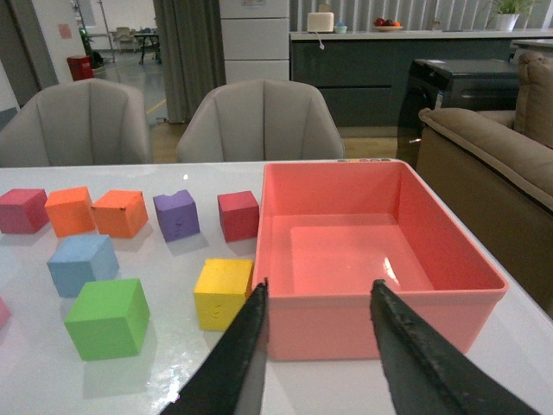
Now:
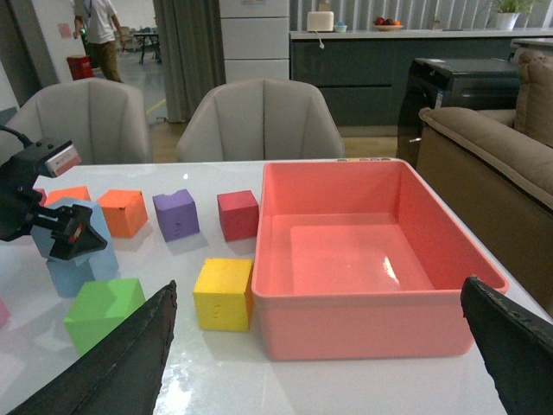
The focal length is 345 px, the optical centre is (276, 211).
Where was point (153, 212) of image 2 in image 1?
[153, 212]
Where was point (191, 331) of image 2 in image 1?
[191, 331]
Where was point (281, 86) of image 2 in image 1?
[281, 87]
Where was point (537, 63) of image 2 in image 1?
[537, 64]
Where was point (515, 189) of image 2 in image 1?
[515, 190]
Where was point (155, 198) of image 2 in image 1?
[155, 198]
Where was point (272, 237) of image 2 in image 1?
[272, 237]
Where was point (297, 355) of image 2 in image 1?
[298, 356]
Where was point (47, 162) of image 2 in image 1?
moved
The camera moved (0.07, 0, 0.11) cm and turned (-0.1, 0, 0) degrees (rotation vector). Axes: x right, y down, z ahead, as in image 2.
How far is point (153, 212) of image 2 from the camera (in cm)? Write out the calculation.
In image 1: (153, 212)
Lens distortion: small
Without the rotation = (153, 212) rotated by (0.1, 0, 0) degrees = (153, 211)
Parallax in y = 211 − 212 = -1 px, too small to triangulate
Depth ≈ 67.0 cm
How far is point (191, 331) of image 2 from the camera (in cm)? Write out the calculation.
In image 1: (191, 331)
Lens distortion: small
Without the rotation = (191, 331) rotated by (0.1, 0, 0) degrees = (191, 330)
Parallax in y = 330 − 331 = -1 px, too small to triangulate
Depth ≈ 41.5 cm
